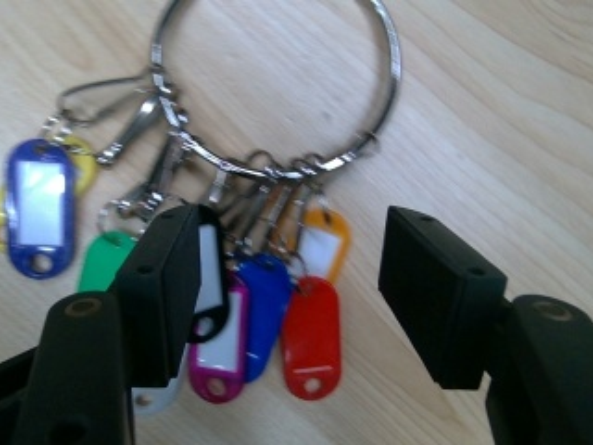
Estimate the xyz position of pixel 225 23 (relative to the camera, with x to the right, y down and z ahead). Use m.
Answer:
(-0.026, -0.072, 0.143)

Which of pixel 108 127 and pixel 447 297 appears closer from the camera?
pixel 447 297

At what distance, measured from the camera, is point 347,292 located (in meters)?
0.156

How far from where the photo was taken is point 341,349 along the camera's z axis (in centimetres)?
15.6

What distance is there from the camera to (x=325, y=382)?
147 mm

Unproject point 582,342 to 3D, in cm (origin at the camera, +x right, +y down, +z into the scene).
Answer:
(4.4, 1.8, 6.6)

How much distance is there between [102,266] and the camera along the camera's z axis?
129 mm

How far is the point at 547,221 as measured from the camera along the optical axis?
0.564 feet

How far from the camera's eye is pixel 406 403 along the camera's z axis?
16.3cm

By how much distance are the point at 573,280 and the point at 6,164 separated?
218 millimetres

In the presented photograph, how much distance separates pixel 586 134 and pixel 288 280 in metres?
0.136

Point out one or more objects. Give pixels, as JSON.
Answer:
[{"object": "ring", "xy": [386, 88]}]

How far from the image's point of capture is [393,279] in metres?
0.103

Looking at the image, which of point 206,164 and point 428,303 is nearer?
point 428,303

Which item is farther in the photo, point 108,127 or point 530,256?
point 530,256

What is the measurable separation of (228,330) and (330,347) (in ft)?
0.123

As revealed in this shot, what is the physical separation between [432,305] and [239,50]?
4.32 inches

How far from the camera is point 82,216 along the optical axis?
135mm
